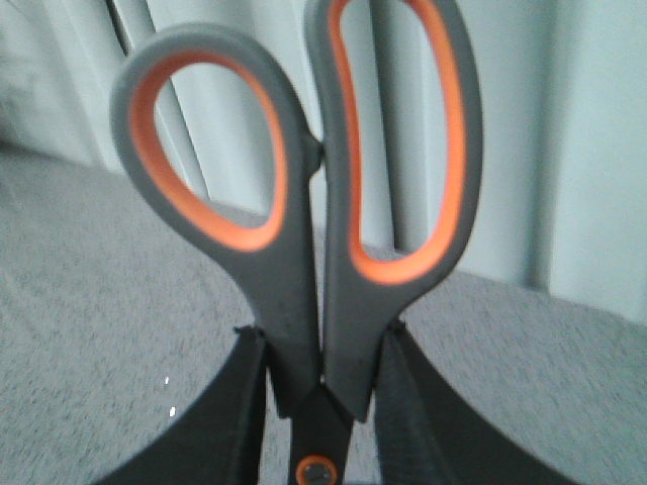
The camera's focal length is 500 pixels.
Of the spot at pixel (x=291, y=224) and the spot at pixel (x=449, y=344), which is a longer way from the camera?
spot at pixel (x=449, y=344)
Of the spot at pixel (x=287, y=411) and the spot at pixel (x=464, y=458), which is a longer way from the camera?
spot at pixel (x=287, y=411)
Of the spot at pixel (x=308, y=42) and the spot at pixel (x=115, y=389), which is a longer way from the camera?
spot at pixel (x=115, y=389)
